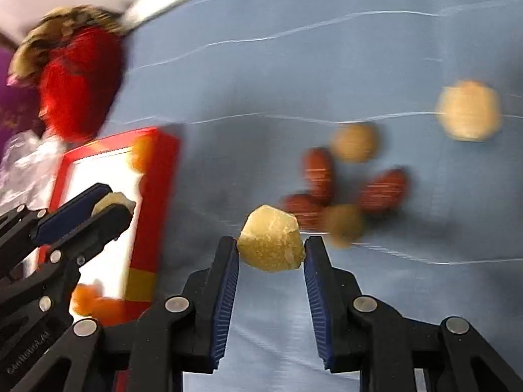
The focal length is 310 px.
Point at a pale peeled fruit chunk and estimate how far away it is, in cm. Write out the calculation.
Pixel: (269, 242)
Edges: (262, 270), (285, 212)
Size in the image = √((285 - 262)² + (270 - 212)²) = 62 px
Actual size ≈ 2.5 cm
Depth = focal length · actual size / size in the image = 310 · 2.5 / 62 = 12.5 cm
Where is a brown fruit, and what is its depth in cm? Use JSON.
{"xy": [384, 192], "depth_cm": 14.2}
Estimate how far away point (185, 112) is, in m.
0.263
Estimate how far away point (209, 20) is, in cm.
28.3
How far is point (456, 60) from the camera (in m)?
0.141
